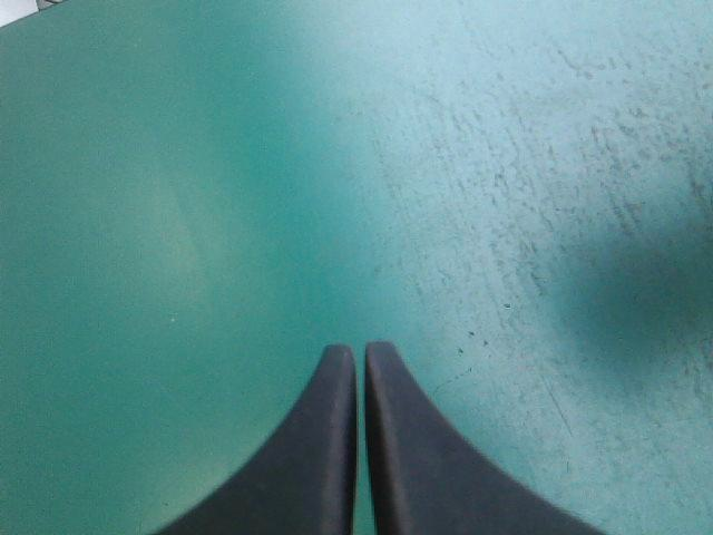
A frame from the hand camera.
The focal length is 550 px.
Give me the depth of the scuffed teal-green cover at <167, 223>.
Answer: From the viewpoint of this photo, the scuffed teal-green cover at <167, 223> is 43.1 centimeters away.
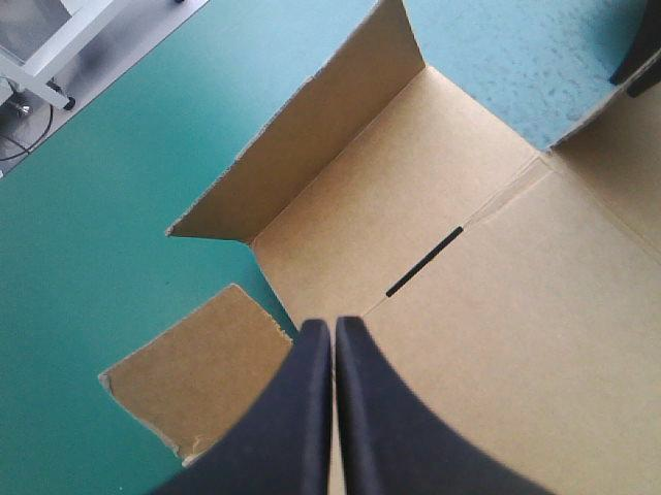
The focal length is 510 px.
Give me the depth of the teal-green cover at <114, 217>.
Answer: From the viewpoint of this photo, the teal-green cover at <114, 217> is 45.3 centimeters away.
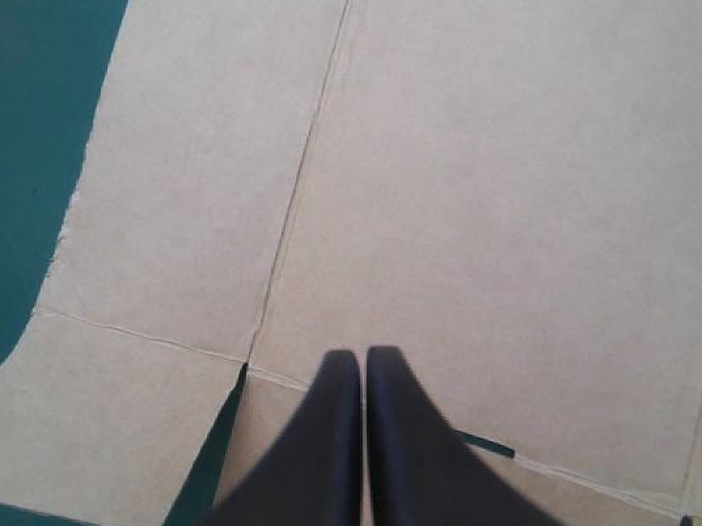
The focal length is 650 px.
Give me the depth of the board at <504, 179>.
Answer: From the viewpoint of this photo, the board at <504, 179> is 26.6 centimeters away.
